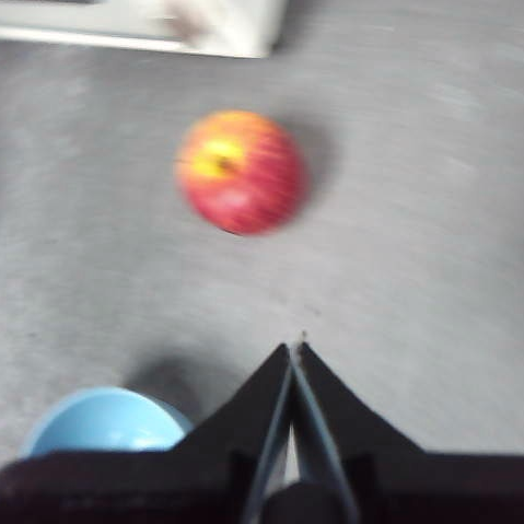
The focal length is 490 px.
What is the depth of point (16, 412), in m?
0.36
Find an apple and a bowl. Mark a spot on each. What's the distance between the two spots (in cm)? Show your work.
Apple: pixel (240, 171), depth: about 28.2 cm
Bowl: pixel (104, 423), depth: about 32.2 cm
Gap in the image plane: about 18.2 cm
Depth gap = 32.2 - 28.2 = 4.0 cm
Straight-line distance = sqrt(gap in the image plane^2 + depth gap^2) = sqrt(18.2^2 + 4.0^2) = 18.6 cm
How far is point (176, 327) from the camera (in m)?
0.34
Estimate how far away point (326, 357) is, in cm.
31.1
